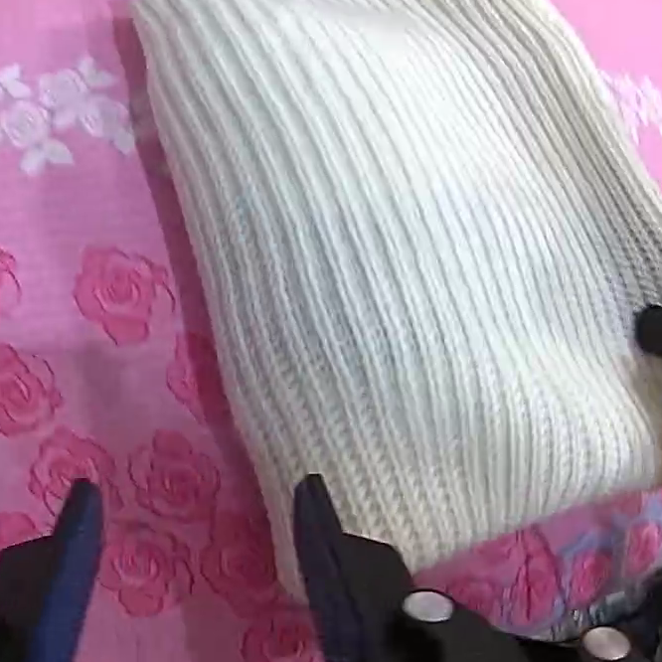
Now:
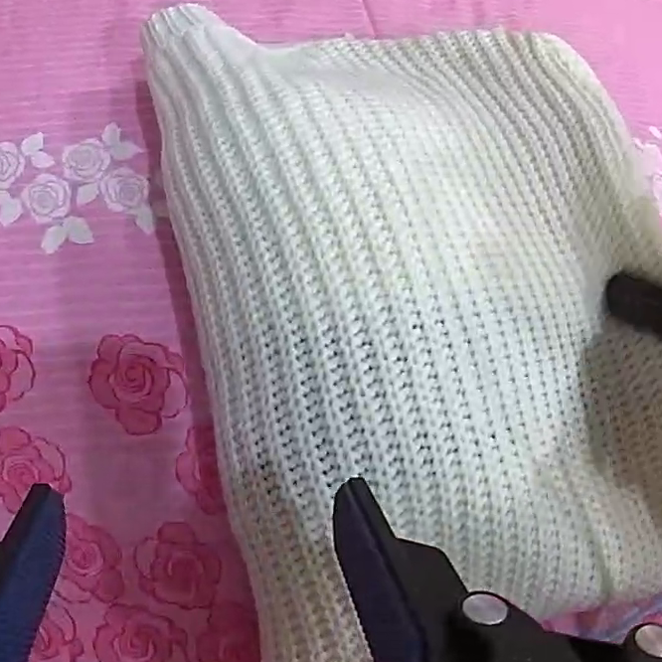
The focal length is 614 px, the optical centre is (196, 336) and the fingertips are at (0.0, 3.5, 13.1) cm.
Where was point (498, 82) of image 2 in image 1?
[459, 10]
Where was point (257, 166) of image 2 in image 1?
[250, 80]
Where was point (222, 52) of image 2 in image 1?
out of view
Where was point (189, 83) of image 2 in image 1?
[180, 5]
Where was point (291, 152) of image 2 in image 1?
[282, 68]
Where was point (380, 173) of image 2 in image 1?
[361, 88]
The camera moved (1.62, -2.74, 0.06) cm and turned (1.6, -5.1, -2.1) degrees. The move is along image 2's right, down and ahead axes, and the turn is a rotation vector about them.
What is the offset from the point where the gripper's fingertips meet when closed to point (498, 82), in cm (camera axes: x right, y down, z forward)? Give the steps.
Same point in image 1: (459, 10)
Lens distortion: too large to triangulate
Depth ≈ 22.7 cm
Right of the camera ≈ 13.1 cm
Down from the camera ≈ -11.1 cm
From the fingertips = (right, down, depth) - fingertips = (13.1, -11.1, 22.7) - (0.0, 3.5, 13.1) = (13.1, -14.6, 9.6) cm
Between the fingers? no
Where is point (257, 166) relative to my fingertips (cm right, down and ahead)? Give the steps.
Same point in image 1: (250, 80)
Lens distortion: too large to triangulate
Depth ≈ 19.9 cm
Right of the camera ≈ 2.0 cm
Down from the camera ≈ -5.7 cm
From the fingertips = (right, down, depth) - fingertips = (2.0, -5.7, 19.9) - (0.0, 3.5, 13.1) = (2.0, -9.2, 6.8) cm
Between the fingers? no
